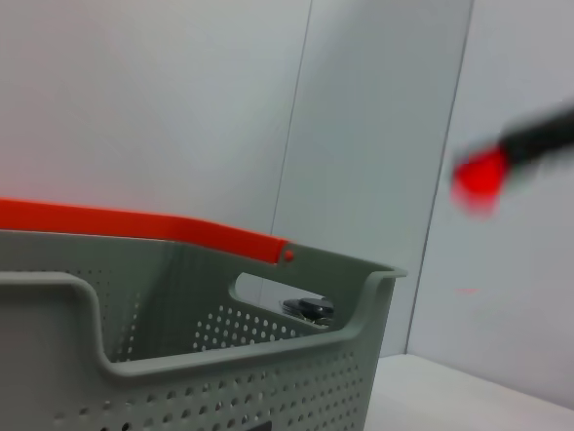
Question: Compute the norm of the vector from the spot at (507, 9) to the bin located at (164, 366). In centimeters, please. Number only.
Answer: 86.8

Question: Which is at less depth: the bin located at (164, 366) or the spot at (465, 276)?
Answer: bin located at (164, 366)

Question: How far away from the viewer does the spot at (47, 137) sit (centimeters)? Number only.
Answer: 47.7

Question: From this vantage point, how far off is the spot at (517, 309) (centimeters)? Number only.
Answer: 91.0

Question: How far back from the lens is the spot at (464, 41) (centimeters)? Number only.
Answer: 95.4

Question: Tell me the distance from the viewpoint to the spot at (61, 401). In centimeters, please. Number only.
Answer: 21.9

